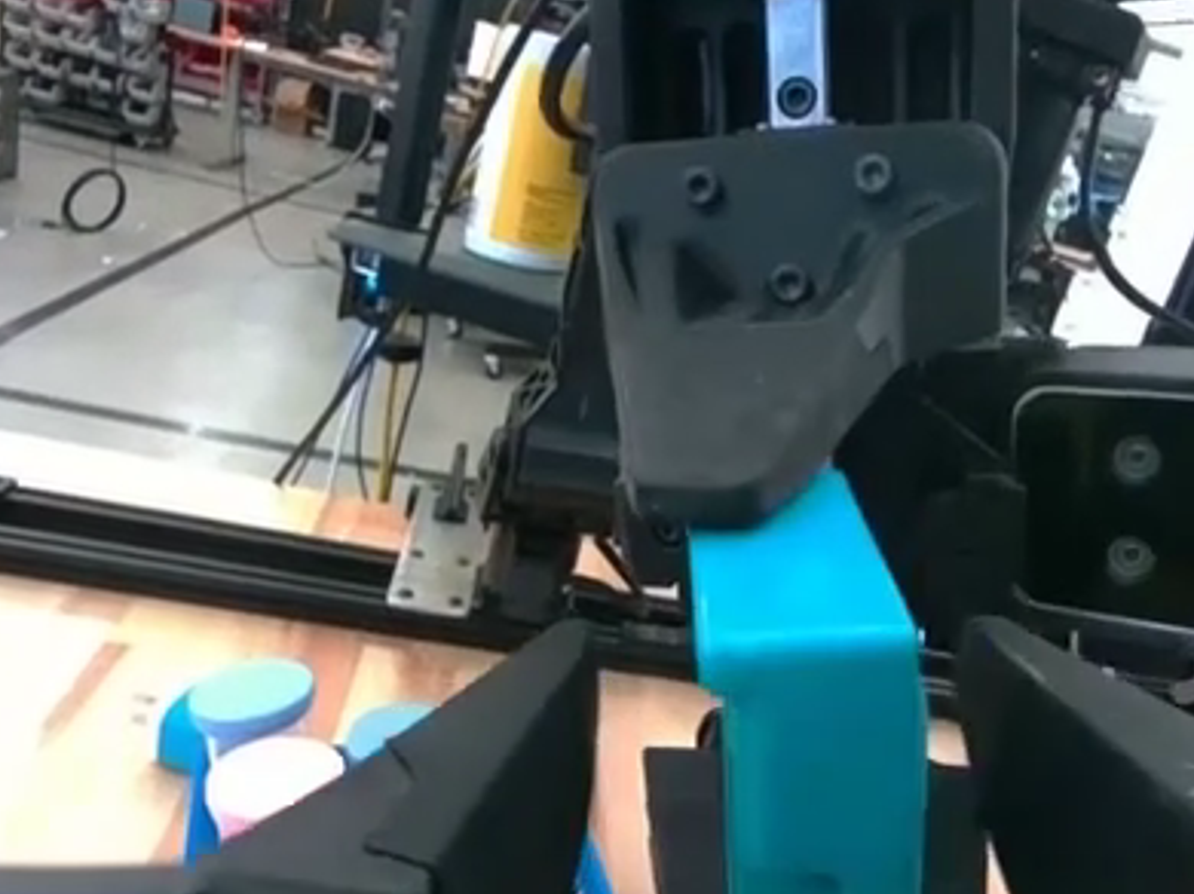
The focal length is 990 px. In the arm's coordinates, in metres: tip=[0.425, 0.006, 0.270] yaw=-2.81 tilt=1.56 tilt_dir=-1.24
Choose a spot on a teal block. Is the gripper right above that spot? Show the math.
Teal block: pixel (800, 727)
Where the gripper would land: (786, 656)
Offset right in the picture ≈ -0.003 m
Offset up in the picture ≈ -0.027 m
Picture right, in the arm's axes = (cos(yaw), sin(yaw)) = (cos(-2.81), sin(-2.81)) = (-0.946, -0.326)
Picture up, in the arm's axes = (-sin(yaw), cos(yaw)) = (0.326, -0.946)
Move = offset right × picture right + offset up × picture up = -0.003 × (-0.946, -0.326) + (-0.027) × (0.326, -0.946) = (-0.006, 0.027) m
New position = tip + move = (0.425, 0.006) + (-0.006, 0.027) = (0.419, 0.033) m
Distance to move = √((-0.006)² + 0.027²) = 0.028 m
Lined up (within 0.02 m)? 0.028 ≥ 0.02, so no
